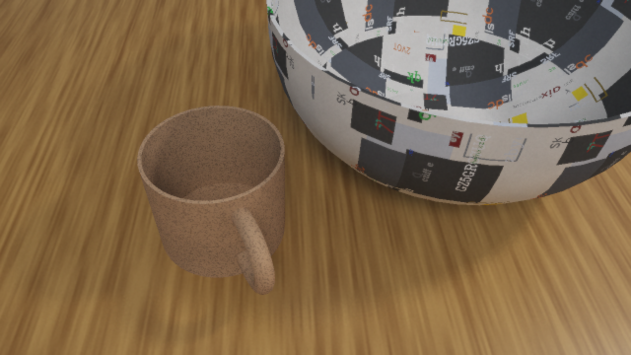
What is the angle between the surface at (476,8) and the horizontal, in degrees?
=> 65
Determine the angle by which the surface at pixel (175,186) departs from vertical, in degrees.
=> 1
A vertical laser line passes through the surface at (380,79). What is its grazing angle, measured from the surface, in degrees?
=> 56
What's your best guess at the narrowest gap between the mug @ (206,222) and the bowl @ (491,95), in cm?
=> 1.6
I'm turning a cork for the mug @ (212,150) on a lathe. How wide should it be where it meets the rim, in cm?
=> 7.2
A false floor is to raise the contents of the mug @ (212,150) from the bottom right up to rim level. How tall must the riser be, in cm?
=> 6.1
